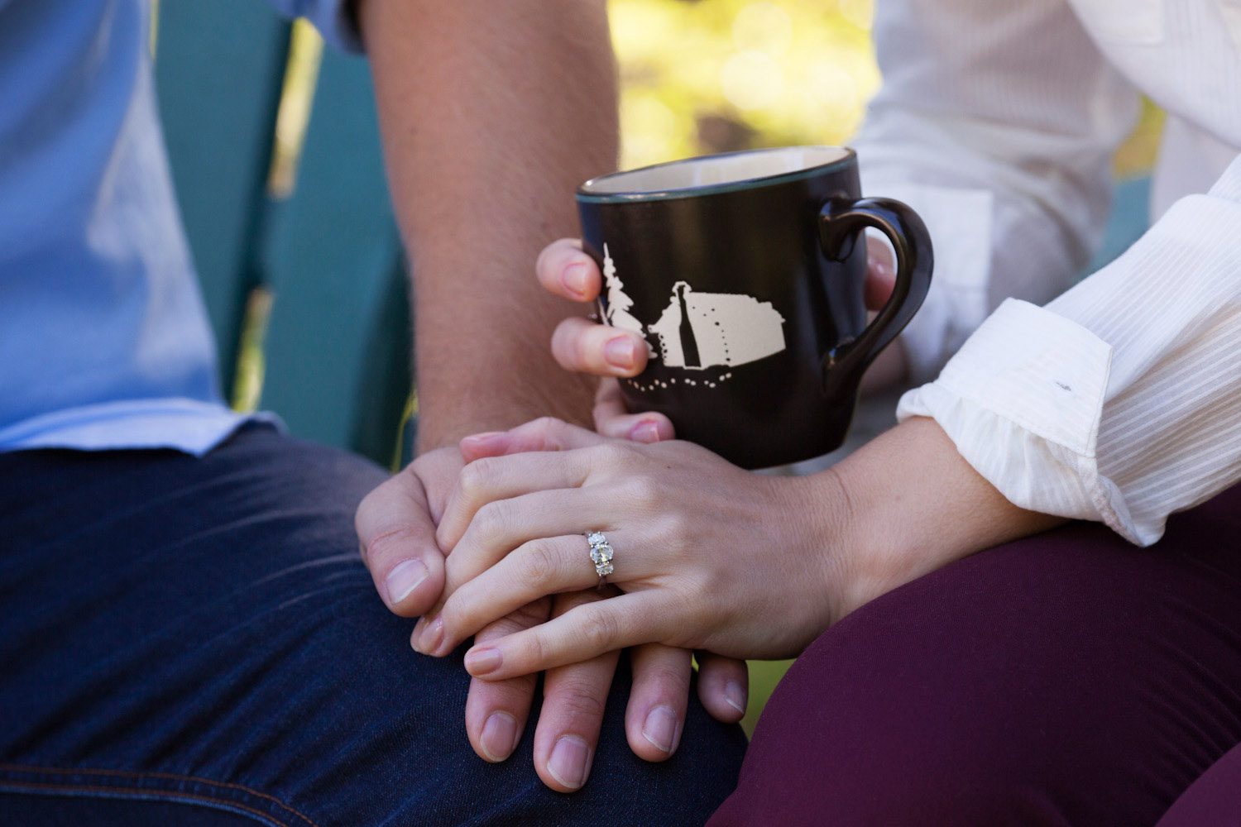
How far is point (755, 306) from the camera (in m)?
0.935
